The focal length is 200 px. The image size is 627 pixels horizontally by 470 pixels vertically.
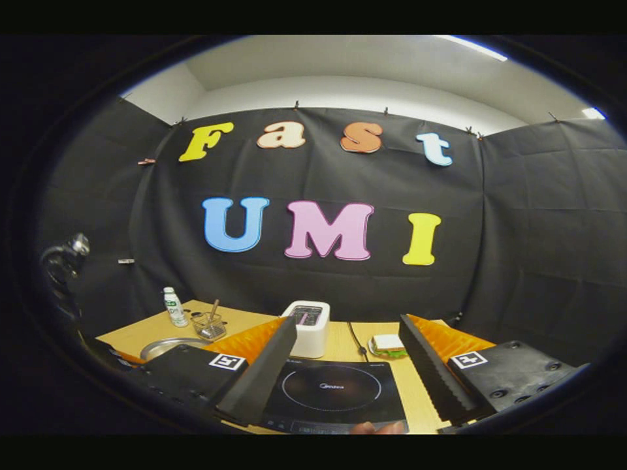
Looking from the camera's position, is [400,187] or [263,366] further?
[400,187]

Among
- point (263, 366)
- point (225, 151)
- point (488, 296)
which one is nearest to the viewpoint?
point (263, 366)

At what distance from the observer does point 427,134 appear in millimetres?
753

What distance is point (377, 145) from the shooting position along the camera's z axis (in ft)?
2.611

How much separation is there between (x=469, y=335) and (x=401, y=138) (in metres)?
0.983

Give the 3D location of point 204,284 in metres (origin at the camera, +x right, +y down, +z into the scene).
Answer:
(-0.606, 0.282, 0.909)

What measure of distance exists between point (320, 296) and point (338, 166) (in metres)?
0.650

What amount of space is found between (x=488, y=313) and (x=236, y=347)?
1.065 metres

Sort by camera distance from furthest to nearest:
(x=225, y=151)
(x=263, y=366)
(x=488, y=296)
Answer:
(x=225, y=151) → (x=488, y=296) → (x=263, y=366)

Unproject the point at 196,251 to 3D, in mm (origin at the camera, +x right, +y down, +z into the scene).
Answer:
(-619, 79, 884)

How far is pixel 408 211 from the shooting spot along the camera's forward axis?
30.58 inches

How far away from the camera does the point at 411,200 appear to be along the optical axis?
0.774 meters

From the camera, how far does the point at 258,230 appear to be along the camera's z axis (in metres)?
0.874

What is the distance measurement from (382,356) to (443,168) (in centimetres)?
94.4

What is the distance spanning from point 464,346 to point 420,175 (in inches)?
35.34

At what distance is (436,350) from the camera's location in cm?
7.0

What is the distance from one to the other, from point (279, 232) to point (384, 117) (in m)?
0.838

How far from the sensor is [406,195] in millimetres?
777

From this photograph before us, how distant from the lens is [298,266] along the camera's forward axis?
84.1 cm

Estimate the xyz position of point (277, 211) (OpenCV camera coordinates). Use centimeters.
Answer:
(-16.1, -11.9, 85.6)

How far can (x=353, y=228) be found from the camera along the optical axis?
0.806 metres

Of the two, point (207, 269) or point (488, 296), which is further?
point (207, 269)
